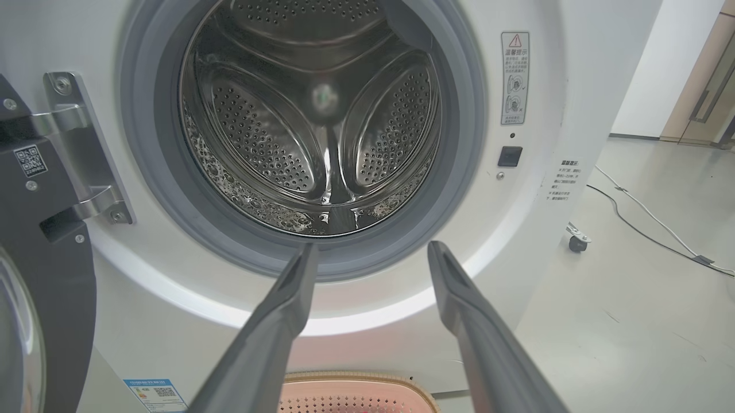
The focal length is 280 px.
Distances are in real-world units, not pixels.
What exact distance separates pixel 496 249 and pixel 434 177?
0.360 ft

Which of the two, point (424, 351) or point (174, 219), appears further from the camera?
point (424, 351)

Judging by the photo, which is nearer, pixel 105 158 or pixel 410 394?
pixel 105 158

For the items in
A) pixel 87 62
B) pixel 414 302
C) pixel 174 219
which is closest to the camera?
pixel 87 62

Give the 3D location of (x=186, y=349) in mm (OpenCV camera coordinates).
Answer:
(-234, 165, 353)

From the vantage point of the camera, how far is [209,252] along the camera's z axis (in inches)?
11.86

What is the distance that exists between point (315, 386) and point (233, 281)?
19.8 cm

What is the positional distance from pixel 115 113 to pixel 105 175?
6.1cm

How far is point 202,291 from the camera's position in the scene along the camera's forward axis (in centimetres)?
32.1

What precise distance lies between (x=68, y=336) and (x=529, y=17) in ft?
1.480

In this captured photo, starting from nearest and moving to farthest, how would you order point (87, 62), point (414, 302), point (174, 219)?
point (87, 62)
point (174, 219)
point (414, 302)

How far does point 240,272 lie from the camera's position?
0.319m

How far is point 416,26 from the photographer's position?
230mm

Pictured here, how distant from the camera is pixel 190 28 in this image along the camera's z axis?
0.735 feet

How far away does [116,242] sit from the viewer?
10.72 inches

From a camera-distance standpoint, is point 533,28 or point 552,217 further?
point 552,217

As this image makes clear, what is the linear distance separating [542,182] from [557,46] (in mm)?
120

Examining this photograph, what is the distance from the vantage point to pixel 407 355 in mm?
421

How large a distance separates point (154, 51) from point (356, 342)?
1.242 ft

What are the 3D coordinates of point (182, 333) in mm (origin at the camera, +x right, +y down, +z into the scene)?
(-229, 138, 336)

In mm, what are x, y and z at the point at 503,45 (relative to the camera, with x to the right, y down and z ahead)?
(108, -141, 219)

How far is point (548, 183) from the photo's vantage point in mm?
276

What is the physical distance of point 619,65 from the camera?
219mm
